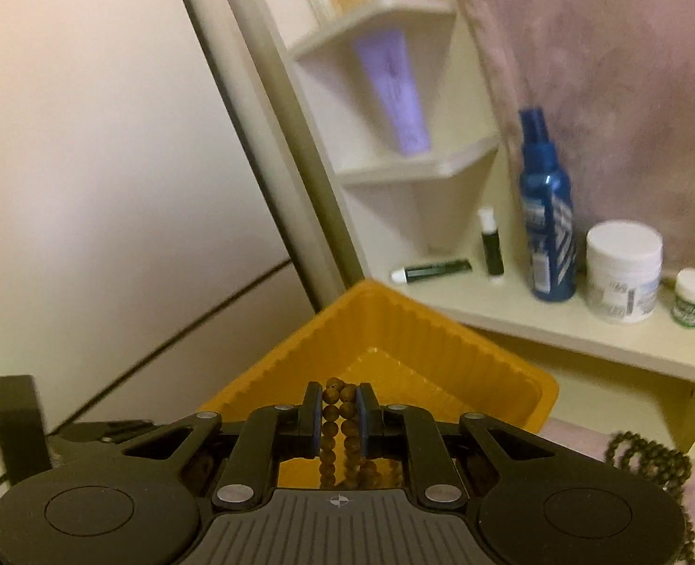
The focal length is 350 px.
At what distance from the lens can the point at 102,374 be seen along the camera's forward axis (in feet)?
1.270

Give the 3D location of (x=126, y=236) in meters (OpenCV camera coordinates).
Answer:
(-0.282, -0.063, 0.392)

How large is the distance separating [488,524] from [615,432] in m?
0.290

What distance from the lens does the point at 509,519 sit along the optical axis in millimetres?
45

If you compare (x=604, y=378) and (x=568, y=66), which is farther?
(x=604, y=378)

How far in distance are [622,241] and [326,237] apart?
0.409 m

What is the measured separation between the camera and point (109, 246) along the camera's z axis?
0.379 m

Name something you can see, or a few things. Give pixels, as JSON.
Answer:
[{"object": "brown bead strand", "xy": [350, 408]}]

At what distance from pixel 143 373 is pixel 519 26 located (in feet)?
1.875

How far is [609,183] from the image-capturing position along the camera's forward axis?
0.690ft

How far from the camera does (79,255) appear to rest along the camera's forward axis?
35.3 cm

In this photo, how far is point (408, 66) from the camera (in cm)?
25.7

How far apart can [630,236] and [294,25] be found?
0.328 metres

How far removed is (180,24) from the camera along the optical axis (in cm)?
37.9

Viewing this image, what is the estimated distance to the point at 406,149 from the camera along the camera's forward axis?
285 millimetres

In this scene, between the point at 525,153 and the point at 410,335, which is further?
the point at 410,335

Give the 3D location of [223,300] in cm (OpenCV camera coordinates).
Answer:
(-18.0, 2.5, 49.5)

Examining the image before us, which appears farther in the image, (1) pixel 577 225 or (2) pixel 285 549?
(1) pixel 577 225
